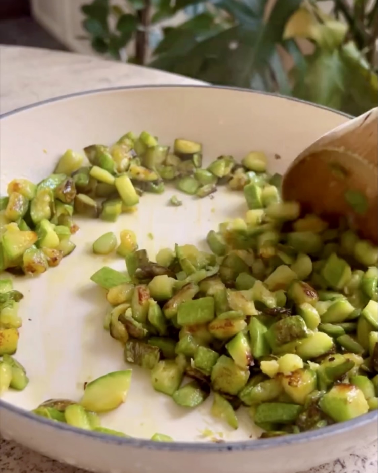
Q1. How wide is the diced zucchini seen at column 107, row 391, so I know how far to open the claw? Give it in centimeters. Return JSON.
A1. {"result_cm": 1.8}

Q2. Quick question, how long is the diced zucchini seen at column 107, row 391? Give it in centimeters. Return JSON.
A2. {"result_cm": 3.0}

